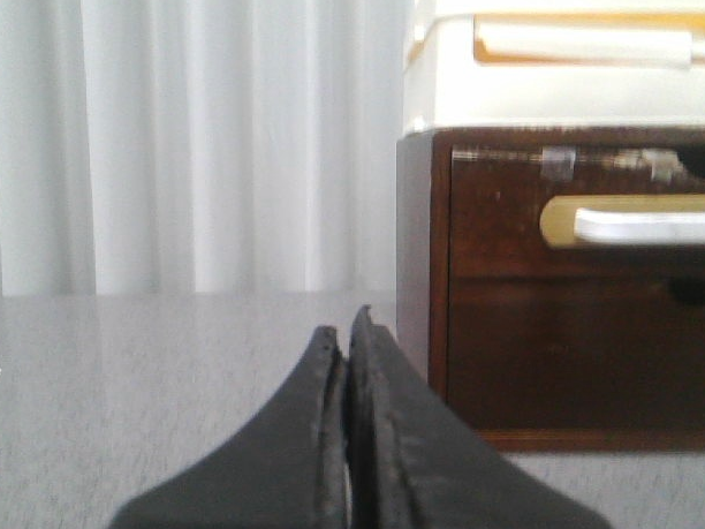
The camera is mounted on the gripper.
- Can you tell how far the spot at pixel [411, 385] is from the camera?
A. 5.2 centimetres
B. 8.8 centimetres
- B. 8.8 centimetres
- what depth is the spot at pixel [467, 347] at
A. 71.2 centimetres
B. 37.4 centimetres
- B. 37.4 centimetres
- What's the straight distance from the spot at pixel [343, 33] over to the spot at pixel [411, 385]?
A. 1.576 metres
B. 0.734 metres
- B. 0.734 metres
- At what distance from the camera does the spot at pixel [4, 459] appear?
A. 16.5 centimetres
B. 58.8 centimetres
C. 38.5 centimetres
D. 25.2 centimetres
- C. 38.5 centimetres
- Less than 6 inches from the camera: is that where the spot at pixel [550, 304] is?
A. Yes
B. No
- B. No
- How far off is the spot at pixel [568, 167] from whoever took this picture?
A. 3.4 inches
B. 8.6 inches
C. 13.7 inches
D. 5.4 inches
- C. 13.7 inches
